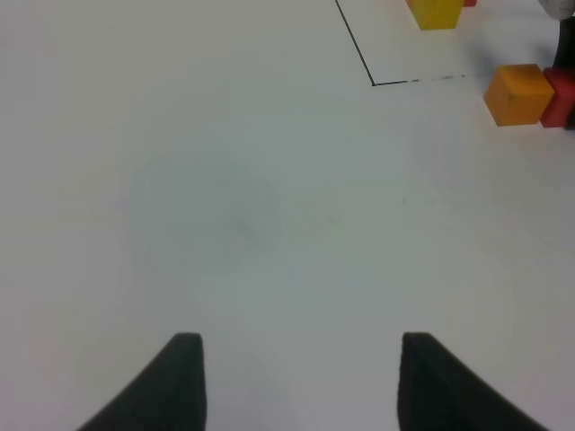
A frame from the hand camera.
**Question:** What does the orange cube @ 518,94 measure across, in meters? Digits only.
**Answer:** 0.062

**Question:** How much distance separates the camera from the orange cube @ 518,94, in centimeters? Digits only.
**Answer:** 49.4

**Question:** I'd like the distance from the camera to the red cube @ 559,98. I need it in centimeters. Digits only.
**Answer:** 49.8

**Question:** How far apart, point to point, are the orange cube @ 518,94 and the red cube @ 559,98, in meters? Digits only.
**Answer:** 0.038

